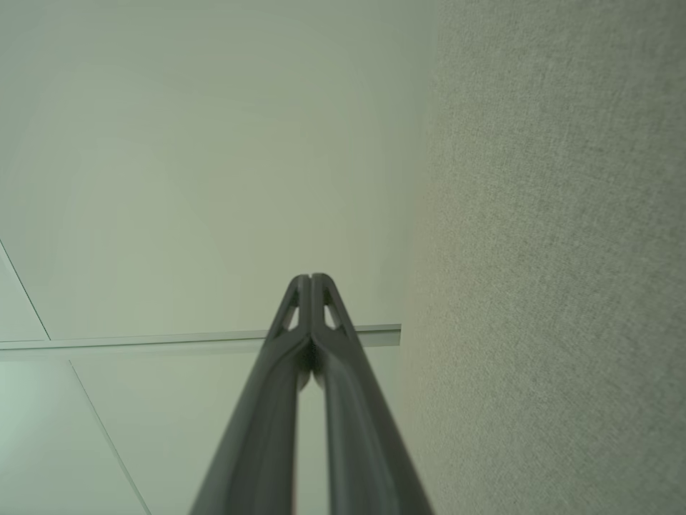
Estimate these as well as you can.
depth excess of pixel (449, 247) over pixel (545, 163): 8.7 centimetres
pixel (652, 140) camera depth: 11.2 centimetres
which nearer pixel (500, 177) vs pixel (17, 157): pixel (500, 177)
